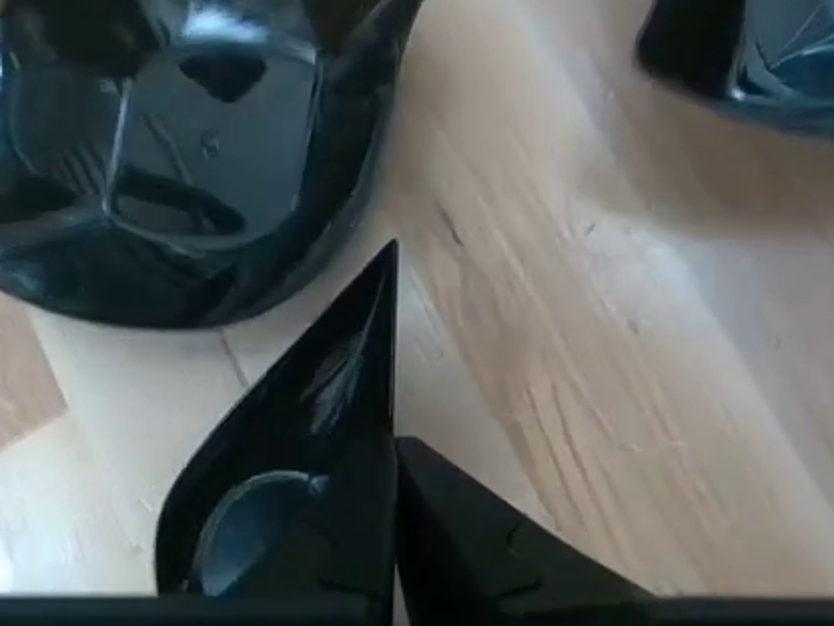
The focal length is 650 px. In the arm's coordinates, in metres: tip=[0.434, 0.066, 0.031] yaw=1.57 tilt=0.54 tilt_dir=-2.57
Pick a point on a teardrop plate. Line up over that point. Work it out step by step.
Teardrop plate: at (313, 416)
Spot straight below the gripper: (419, 451)
Error right in the picture ≈ -0.018 m
Error up in the picture ≈ 0.007 m
Picture right, in the arm's axes = (cos(yaw), sin(yaw)) = (cos(1.57), sin(1.57)) = (0.001, 1.000)
Picture up, in the arm's axes = (-sin(yaw), cos(yaw)) = (-1.000, 0.001)
Move = error right × picture right + error up × picture up = -0.018 × (0.001, 1.000) + 0.007 × (-1.000, 0.001) = (-0.007, -0.018) m
New position = tip + move = (0.434, 0.066) + (-0.007, -0.018) = (0.427, 0.048) m
Length of the move = √((-0.007)² + (-0.018)²) = 0.019 m
Lined up before the move (within 0.02 m)? 0.019 < 0.02, so yes
